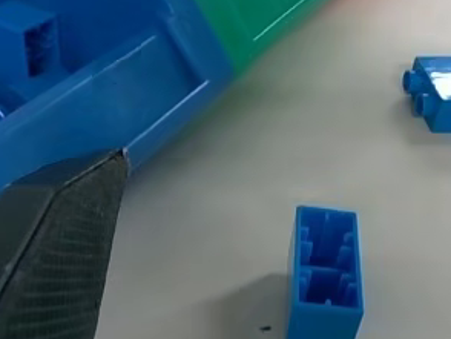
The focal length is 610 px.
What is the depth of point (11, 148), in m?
0.13
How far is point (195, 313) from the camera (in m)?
0.16
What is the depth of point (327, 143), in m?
0.22
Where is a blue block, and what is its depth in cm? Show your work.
Location: (324, 279)
Edges: (290, 280), (360, 285)
Apparent span = sqrt((360 - 290)**2 + (285 - 280)**2) = 70 px
Actual span ~ 1.6 cm
Depth = focal length * actual span / apparent span = 610 * 1.6 / 70 = 13.9 cm
